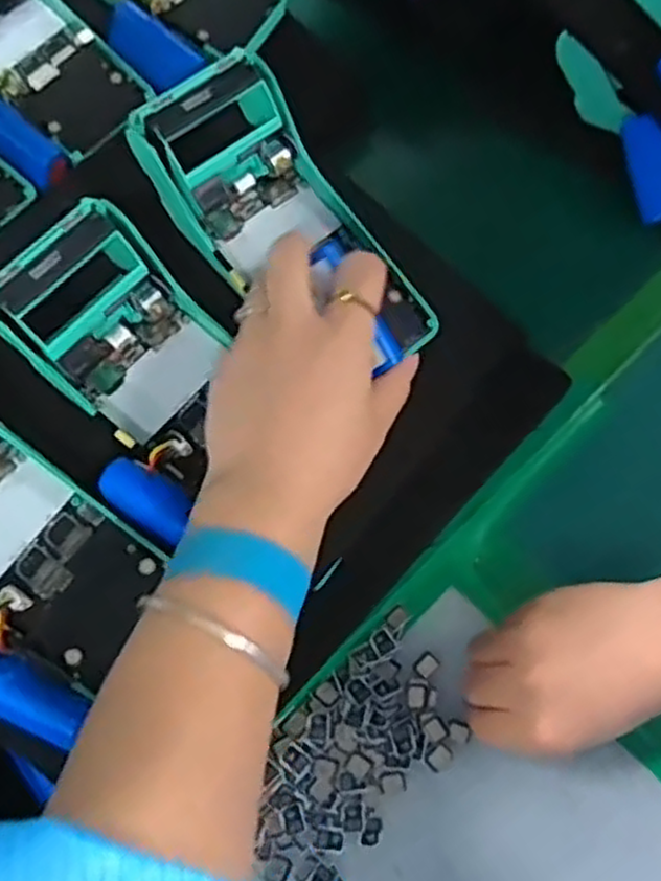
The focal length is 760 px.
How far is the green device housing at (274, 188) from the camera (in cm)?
39.4
